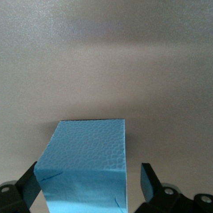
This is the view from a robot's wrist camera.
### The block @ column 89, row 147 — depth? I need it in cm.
11.7 cm.

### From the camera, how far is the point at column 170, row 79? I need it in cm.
12.7 cm.

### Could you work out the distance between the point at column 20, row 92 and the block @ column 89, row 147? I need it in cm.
7.5 cm.

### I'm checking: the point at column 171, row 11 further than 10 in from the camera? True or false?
False.

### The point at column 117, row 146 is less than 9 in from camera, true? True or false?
True.

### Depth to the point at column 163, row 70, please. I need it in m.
0.125 m.

